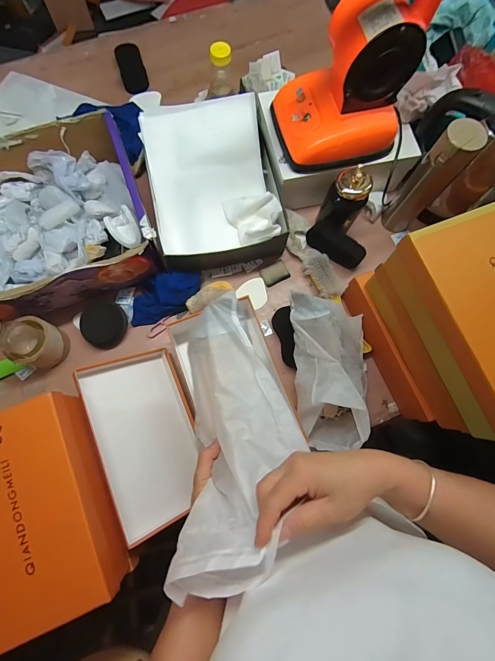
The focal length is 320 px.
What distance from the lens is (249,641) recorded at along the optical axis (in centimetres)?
22.3

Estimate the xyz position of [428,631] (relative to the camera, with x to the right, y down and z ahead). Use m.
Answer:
(0.112, 0.187, 0.198)

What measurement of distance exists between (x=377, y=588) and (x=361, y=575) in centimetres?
1.3

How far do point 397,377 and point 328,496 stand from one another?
15.02 inches

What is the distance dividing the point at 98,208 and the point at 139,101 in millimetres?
364

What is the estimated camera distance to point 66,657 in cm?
141.9

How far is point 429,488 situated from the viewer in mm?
309

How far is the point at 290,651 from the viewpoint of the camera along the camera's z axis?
0.209m

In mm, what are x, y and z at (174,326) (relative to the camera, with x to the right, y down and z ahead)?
(-153, -7, 648)

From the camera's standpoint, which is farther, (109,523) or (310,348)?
(310,348)

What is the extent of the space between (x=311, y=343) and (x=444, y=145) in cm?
38.8

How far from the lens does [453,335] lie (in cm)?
41.3

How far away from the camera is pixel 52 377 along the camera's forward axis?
2.066 ft

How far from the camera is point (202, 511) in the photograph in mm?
338

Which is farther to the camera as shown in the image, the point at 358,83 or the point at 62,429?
the point at 358,83

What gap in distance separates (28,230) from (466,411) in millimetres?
846

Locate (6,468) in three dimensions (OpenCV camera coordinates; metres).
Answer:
(-0.335, 0.192, 0.422)

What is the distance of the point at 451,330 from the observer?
415 mm

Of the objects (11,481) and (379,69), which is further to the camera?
(379,69)

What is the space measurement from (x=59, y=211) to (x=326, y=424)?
702 mm

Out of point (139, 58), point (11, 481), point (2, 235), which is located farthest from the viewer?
point (139, 58)

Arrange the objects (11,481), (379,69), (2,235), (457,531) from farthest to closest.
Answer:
(2,235) > (379,69) > (11,481) > (457,531)

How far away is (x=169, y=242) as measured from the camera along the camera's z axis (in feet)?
2.176
